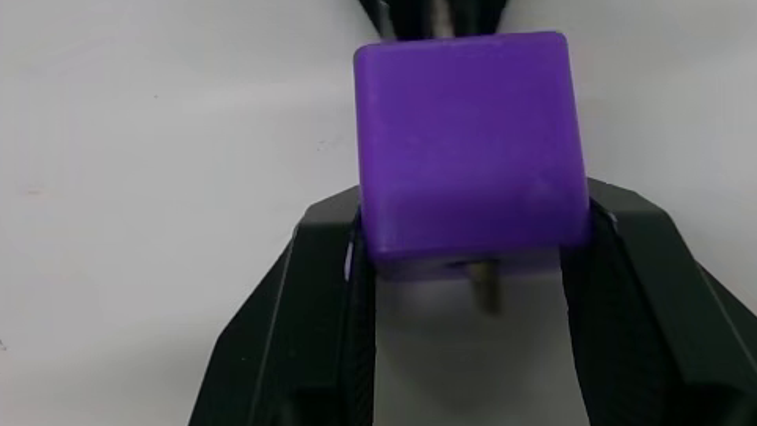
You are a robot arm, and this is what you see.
**Depth estimate for the cube at 468,153, please.**
0.077 metres

**Can you estimate how wide the cube at 468,153 actually is?**
0.028 metres

